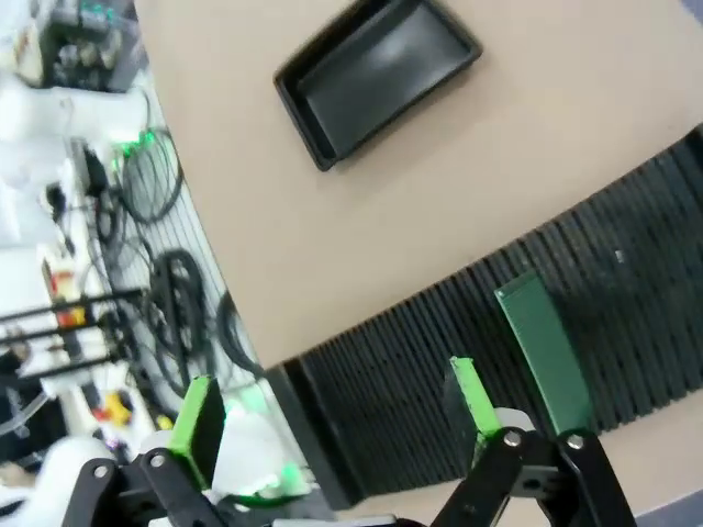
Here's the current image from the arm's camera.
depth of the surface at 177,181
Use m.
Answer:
0.77 meters
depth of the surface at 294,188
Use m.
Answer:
0.43 meters
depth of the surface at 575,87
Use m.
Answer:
0.27 meters
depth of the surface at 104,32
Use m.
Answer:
2.00 meters
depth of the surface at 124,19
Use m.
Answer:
2.04 meters
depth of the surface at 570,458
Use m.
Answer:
0.08 meters
